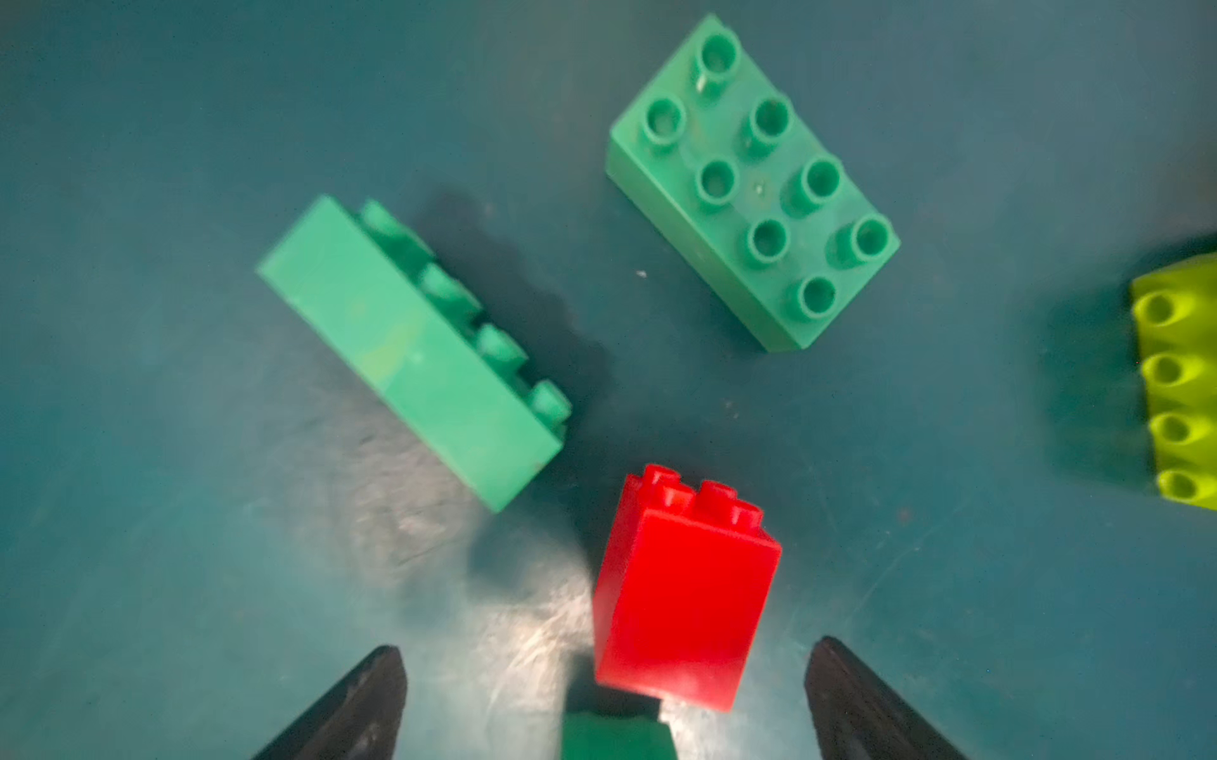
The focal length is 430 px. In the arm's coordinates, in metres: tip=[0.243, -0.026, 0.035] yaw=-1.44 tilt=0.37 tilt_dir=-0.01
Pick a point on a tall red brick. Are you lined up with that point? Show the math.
Tall red brick: pixel (685, 586)
Where the gripper would land: (598, 649)
Offset right in the picture: about 0.018 m
Offset up in the picture: about 0.014 m
Picture right, in the arm's axes = (cos(yaw), sin(yaw)) = (cos(-1.44), sin(-1.44)) = (0.130, -0.991)
Picture up, in the arm's axes = (-sin(yaw), cos(yaw)) = (0.991, 0.130)
Move = offset right * picture right + offset up * picture up = 0.018 * (0.130, -0.991) + 0.014 * (0.991, 0.130) = (0.016, -0.016) m
Goal = tip + move = (0.243, -0.026) + (0.016, -0.016) = (0.259, -0.042) m
Distance to move = sqrt(0.016^2 + (-0.016)^2) = 0.023 m
Lined up (within 0.02 m)? 0.023 >= 0.02, so no
